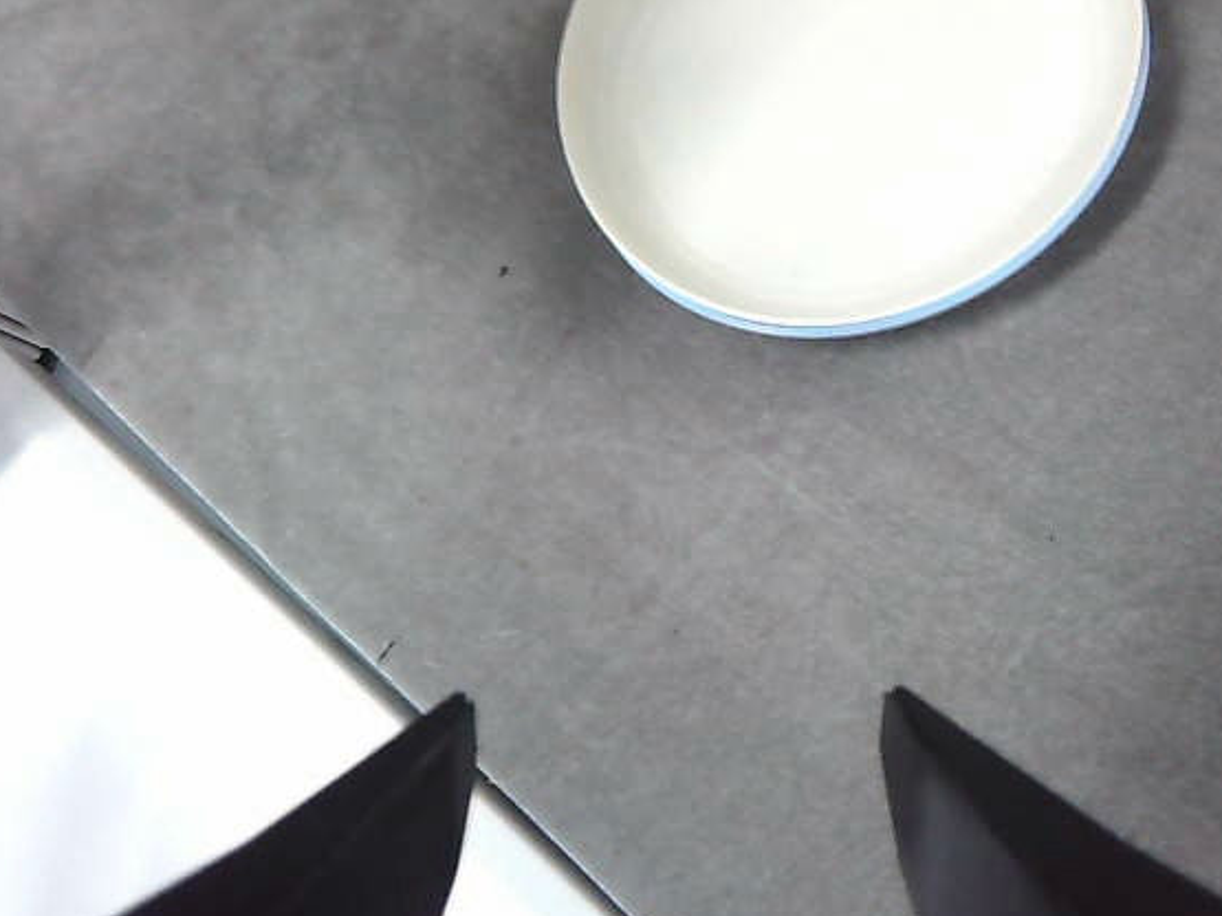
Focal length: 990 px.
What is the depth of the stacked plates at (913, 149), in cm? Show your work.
Physical size ≈ 19.5 cm
Opposite edges: (564, 149), (1124, 149)
Apparent size = 1124 - 564 = 560 px
Distance from the camera = focal length * physical size / apparent size = 990 * 19.5 / 560 = 34.5 cm
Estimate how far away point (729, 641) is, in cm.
33.7
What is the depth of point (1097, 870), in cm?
8.0
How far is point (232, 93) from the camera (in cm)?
48.0
